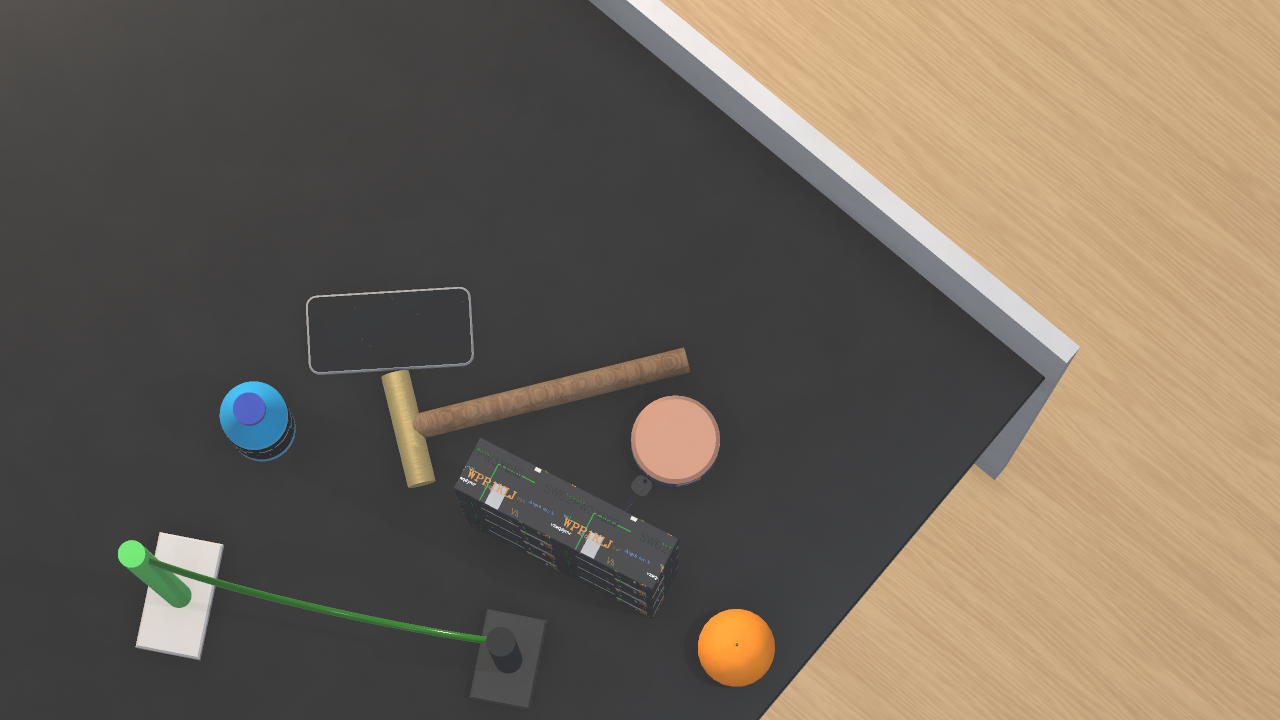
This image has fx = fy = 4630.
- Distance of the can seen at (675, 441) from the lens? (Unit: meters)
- 4.42 m
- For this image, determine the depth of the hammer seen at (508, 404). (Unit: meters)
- 4.43 m
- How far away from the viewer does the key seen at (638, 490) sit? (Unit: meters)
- 4.44 m
